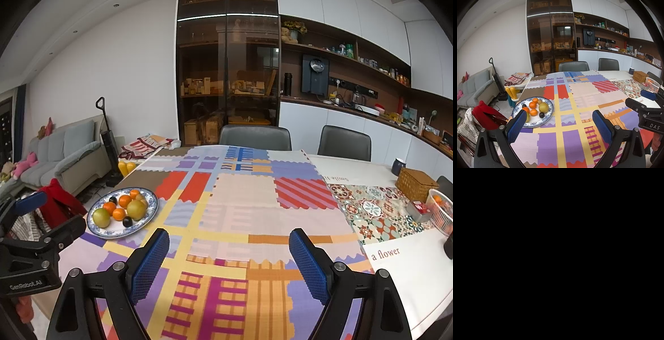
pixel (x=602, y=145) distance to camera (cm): 19
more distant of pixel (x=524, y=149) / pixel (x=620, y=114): pixel (x=620, y=114)
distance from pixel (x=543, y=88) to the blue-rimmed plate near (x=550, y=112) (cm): 27
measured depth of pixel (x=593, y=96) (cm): 45
